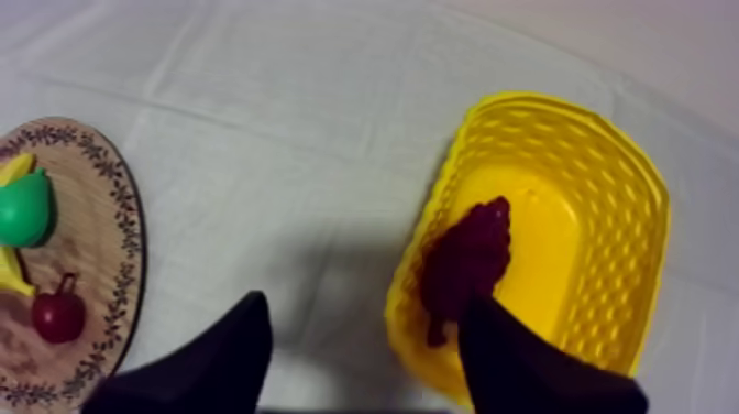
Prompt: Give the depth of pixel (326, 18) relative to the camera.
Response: 39.6 centimeters

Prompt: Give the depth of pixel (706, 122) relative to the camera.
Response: 40.0 centimeters

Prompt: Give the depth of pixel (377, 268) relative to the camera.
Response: 33.8 centimeters

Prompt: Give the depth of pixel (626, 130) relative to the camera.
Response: 39.1 centimeters

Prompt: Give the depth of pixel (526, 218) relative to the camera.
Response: 34.9 centimeters

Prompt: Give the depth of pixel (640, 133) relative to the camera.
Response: 39.1 centimeters

